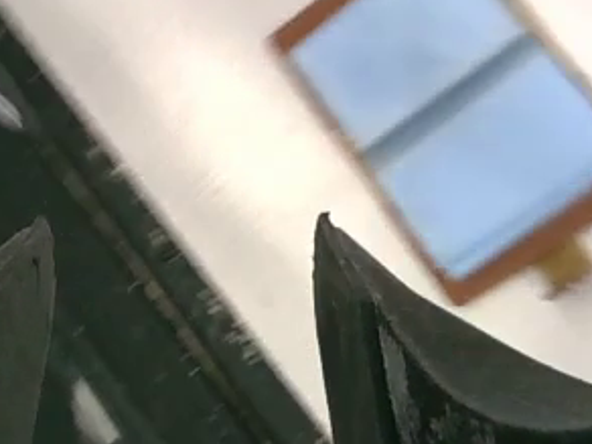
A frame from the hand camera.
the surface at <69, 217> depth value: 17.5 in
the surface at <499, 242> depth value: 14.2 in
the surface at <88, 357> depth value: 17.4 in
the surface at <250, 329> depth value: 16.1 in
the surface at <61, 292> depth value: 17.6 in
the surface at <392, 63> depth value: 14.7 in
